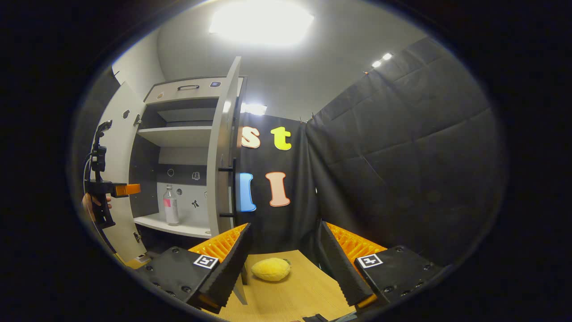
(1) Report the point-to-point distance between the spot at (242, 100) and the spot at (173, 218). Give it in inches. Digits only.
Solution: 25
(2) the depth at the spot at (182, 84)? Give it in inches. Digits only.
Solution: 18
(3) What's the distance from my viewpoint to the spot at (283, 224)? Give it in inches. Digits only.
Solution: 41
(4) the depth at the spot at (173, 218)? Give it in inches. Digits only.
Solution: 17
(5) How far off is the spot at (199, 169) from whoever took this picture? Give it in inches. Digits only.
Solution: 27
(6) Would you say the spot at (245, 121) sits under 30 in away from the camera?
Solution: No.
